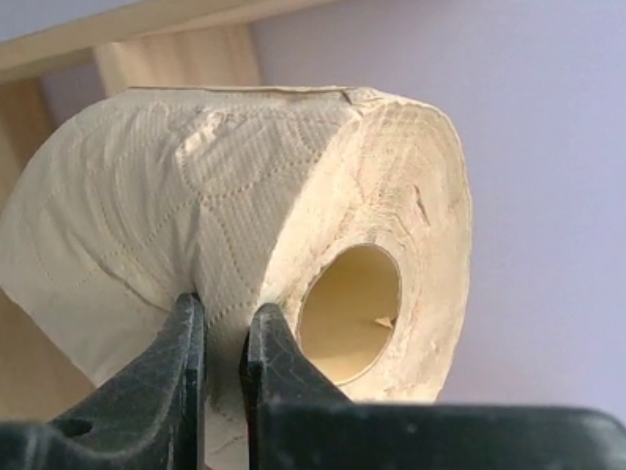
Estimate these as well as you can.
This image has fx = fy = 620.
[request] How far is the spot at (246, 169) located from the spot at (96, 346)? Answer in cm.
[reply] 6.5 centimeters
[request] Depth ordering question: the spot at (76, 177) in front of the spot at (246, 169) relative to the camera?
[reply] no
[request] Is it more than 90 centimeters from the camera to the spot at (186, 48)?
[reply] no
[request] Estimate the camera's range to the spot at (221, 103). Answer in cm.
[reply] 16.5 centimeters
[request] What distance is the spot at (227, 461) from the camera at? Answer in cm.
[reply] 14.4 centimeters
